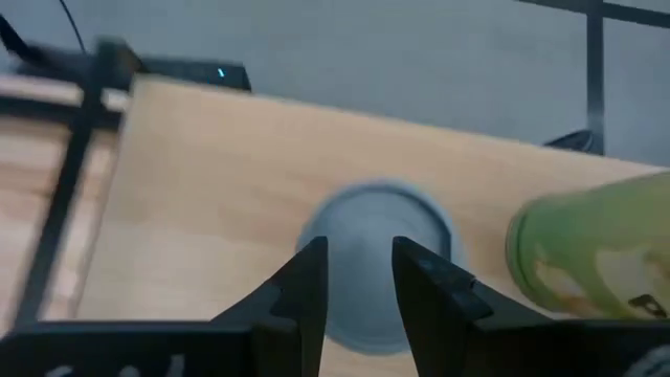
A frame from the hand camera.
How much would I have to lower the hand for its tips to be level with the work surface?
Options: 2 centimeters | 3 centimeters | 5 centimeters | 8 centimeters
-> 8 centimeters
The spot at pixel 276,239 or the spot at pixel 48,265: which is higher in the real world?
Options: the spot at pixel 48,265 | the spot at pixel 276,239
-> the spot at pixel 48,265
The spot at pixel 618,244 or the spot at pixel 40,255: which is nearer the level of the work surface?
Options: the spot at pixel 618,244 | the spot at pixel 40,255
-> the spot at pixel 40,255
